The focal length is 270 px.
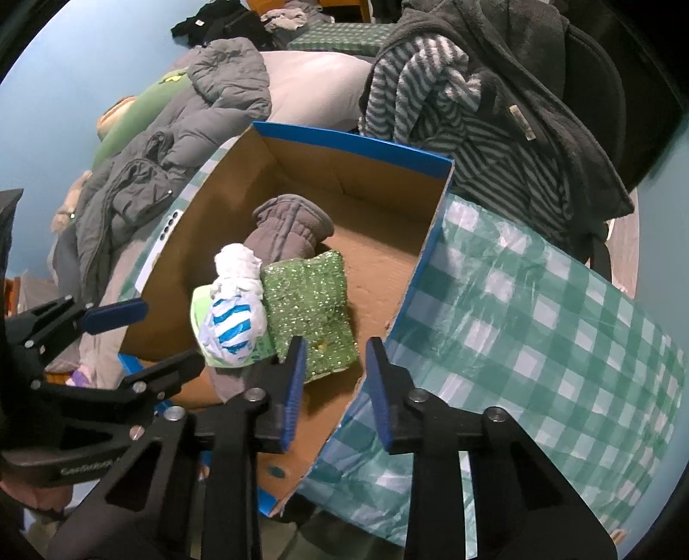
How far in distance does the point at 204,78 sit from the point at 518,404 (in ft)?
4.387

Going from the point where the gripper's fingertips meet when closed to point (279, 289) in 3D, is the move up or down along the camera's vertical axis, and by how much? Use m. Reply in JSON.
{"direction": "up", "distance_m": 0.029}

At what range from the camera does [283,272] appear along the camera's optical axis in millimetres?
218

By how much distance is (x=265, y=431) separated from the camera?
69mm

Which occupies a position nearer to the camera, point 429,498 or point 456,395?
point 429,498

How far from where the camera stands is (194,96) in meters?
0.841

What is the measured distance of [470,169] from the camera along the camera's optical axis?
0.408m

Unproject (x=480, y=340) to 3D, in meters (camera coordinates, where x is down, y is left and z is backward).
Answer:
(0.062, -0.148, -0.233)

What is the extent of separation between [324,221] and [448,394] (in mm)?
209

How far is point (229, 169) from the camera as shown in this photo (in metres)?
0.262

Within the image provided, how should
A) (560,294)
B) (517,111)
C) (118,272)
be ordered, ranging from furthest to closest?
(118,272)
(517,111)
(560,294)

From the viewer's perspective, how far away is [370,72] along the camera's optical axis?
33.4cm

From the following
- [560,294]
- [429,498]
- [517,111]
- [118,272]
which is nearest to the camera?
[429,498]

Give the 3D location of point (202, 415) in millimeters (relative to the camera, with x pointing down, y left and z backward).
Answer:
(45, 44, -73)

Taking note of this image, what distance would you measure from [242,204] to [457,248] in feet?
0.839

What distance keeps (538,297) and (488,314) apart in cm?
6.8

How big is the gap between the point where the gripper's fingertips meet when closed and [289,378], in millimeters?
40

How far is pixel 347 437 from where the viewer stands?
237 millimetres

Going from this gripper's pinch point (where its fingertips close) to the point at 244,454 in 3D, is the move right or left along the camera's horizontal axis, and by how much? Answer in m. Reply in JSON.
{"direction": "left", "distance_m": 0.025}

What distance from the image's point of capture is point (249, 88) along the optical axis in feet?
2.476

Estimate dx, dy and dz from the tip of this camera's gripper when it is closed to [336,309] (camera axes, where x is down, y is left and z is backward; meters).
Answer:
(-0.011, -0.001, -0.095)

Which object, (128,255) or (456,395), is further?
(128,255)

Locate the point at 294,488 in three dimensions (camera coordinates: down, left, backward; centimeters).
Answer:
(14.4, 2.7, -14.1)

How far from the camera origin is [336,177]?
11.38 inches

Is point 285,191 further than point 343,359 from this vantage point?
Yes

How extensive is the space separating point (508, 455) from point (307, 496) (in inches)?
10.52

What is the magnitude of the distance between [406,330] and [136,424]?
0.239 m
